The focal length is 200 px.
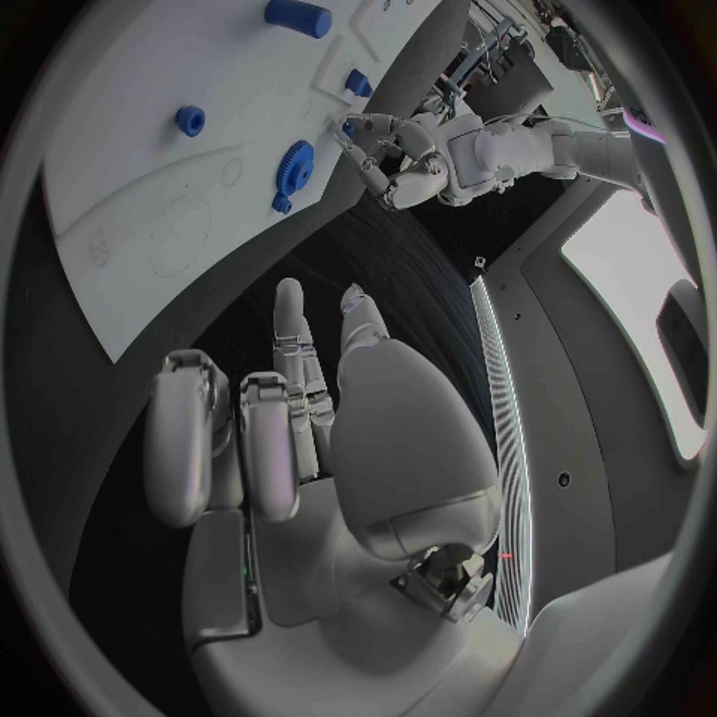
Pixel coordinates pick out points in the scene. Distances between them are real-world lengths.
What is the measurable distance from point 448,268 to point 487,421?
1452 millimetres

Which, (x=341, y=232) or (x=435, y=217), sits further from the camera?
(x=435, y=217)

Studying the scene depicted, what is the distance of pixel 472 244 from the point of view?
6.977ft

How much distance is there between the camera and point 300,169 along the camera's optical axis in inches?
7.77

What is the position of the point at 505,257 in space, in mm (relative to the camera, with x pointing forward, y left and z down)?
(1987, -1921, -1008)

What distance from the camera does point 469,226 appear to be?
1.985 m

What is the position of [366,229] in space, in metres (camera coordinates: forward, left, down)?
(1.182, -0.090, -0.654)

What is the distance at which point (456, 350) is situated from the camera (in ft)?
4.555

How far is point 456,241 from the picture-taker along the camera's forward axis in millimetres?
2164

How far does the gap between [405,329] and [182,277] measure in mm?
996

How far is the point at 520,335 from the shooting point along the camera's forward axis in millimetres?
1509

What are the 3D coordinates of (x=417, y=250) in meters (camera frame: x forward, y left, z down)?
(1.625, -0.569, -0.757)

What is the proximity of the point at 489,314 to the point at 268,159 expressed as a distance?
8.188ft

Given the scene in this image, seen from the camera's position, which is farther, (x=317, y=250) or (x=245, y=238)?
(x=317, y=250)

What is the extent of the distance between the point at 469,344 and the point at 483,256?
4.144 feet

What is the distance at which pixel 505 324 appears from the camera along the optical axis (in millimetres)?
1725

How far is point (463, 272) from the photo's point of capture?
95.49 inches

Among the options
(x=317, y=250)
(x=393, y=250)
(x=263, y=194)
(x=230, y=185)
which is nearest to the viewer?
(x=230, y=185)

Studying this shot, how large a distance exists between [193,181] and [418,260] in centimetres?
167.8

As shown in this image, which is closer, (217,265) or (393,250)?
(217,265)

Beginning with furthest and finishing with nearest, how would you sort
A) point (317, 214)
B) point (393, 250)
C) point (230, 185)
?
point (393, 250) > point (317, 214) > point (230, 185)

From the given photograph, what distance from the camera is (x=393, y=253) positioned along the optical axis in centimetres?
128.8

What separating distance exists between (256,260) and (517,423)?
1851mm
